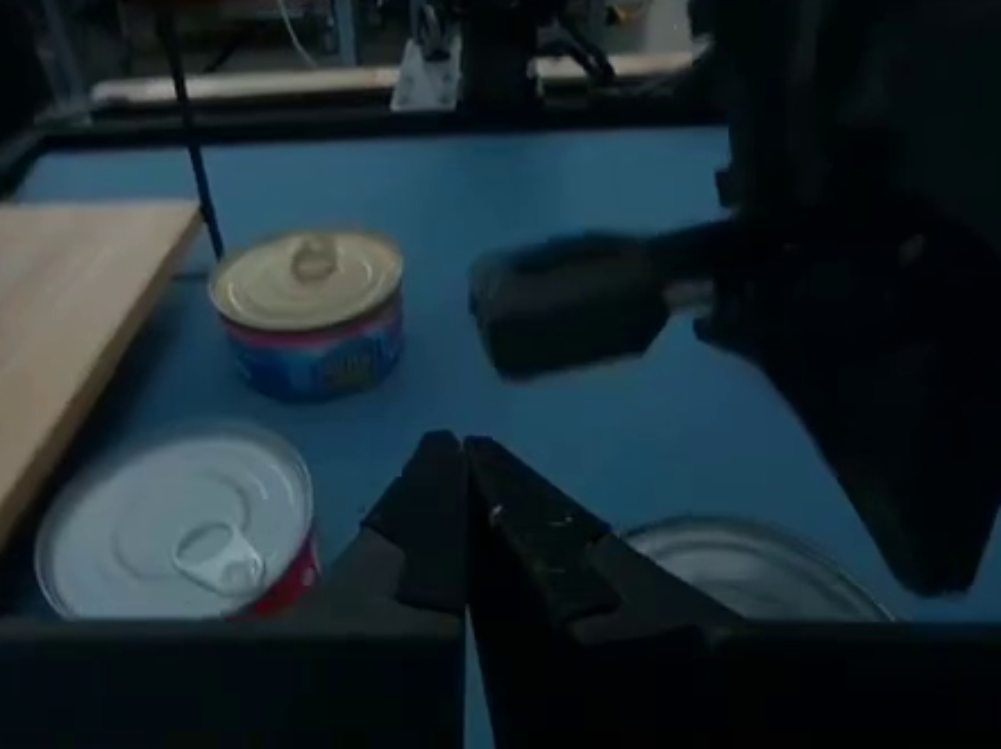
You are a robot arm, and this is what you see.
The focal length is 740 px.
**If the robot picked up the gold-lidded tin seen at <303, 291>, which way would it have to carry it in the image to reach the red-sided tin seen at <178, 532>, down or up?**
down

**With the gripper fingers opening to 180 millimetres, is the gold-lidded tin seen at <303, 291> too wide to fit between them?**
No

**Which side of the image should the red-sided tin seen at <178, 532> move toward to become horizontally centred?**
right

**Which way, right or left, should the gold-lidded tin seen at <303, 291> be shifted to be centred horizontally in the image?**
right

